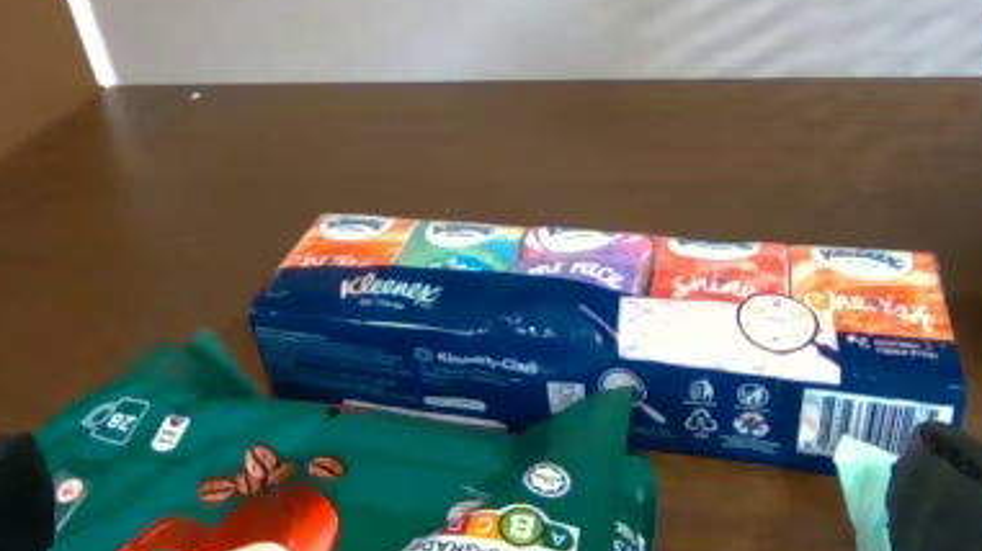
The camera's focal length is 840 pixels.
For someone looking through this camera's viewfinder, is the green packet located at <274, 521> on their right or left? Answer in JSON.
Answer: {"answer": "left"}
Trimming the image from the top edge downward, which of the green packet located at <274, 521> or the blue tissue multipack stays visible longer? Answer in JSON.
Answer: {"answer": "the green packet"}
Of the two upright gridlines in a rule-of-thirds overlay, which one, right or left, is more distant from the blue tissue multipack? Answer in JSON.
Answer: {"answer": "left"}
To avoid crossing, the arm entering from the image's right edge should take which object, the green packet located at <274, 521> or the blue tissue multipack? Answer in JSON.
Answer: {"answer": "the blue tissue multipack"}
